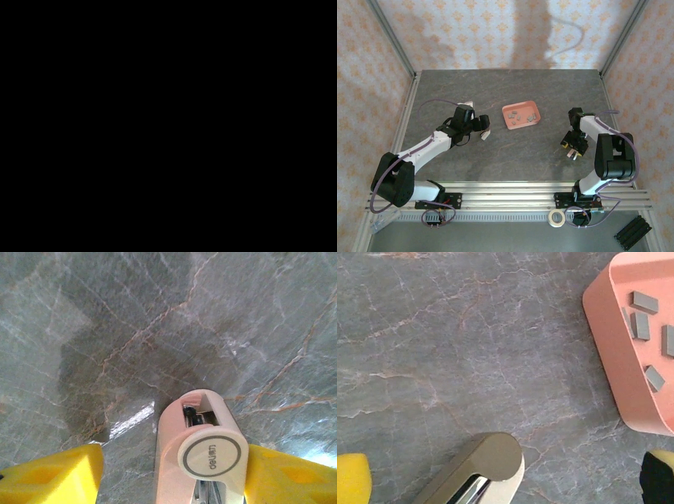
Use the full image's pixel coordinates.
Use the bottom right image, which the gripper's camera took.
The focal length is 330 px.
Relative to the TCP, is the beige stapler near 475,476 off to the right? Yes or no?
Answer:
No
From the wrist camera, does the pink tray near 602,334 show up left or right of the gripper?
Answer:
Right
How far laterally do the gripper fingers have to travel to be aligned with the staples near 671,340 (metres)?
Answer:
Right: 0.137 metres
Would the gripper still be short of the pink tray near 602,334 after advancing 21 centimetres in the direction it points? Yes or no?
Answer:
No
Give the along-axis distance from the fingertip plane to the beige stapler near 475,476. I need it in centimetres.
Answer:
5.9 centimetres
